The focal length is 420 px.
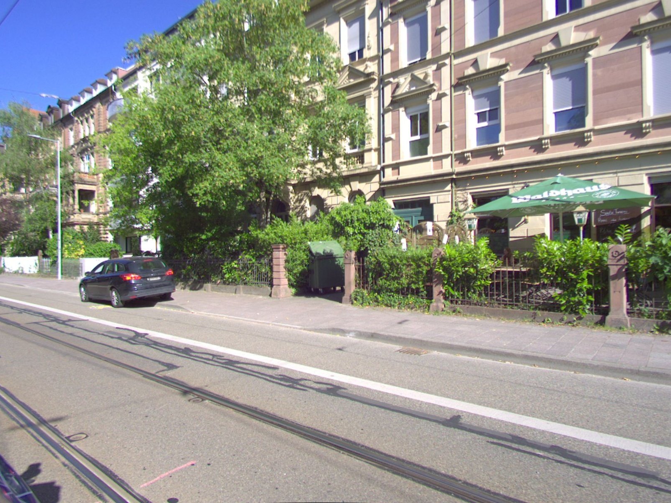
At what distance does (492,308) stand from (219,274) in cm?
1032

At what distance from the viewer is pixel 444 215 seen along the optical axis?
15984 millimetres

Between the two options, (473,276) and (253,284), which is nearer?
(473,276)

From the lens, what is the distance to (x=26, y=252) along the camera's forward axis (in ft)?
132

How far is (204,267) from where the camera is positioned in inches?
638

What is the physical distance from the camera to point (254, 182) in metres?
14.3

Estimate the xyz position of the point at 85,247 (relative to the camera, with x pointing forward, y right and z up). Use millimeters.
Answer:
(33228, -20234, 308)

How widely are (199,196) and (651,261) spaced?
37.3 ft

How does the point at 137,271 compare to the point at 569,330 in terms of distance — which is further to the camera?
the point at 137,271

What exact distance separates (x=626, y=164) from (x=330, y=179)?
10976 millimetres

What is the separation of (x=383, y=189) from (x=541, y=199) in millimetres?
7900

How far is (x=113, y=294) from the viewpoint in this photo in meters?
12.4

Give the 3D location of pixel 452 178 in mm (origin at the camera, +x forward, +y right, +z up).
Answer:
(15542, 4282, 2611)

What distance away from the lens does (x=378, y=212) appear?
10.9 m

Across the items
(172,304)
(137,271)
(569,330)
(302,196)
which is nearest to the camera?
(569,330)

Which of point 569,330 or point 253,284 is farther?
point 253,284

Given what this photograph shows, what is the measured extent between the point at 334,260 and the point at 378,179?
18.6ft

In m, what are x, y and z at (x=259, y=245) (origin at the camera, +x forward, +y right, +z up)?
(14.15, -2.58, 0.18)

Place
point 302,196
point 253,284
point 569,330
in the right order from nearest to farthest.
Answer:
point 569,330, point 253,284, point 302,196

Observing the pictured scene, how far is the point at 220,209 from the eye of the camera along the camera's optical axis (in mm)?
15602

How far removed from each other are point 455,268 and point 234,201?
8.73 meters

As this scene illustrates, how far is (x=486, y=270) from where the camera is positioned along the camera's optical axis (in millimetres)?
9188

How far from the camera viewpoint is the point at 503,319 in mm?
8943
